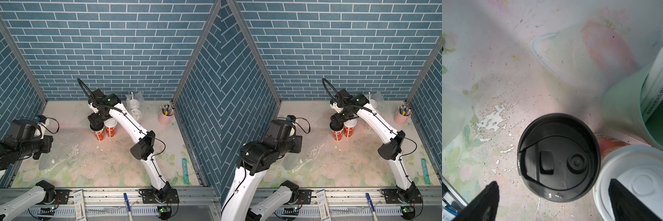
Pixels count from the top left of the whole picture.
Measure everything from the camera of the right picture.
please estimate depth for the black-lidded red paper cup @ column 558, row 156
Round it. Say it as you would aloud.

Twelve centimetres.

